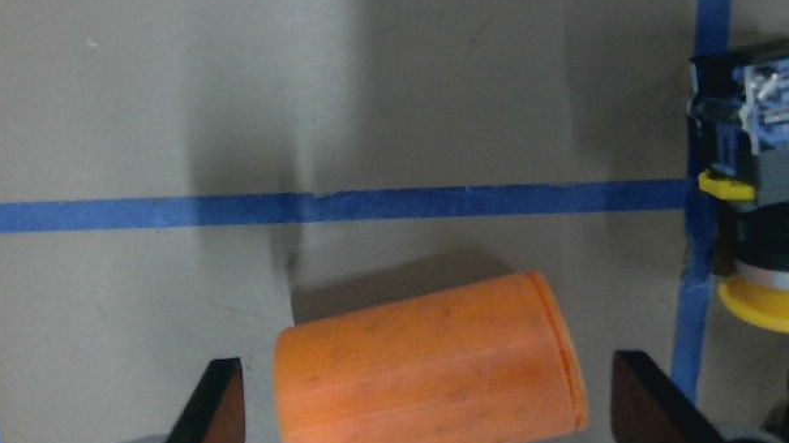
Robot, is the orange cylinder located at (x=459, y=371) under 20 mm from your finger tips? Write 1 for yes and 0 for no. 1
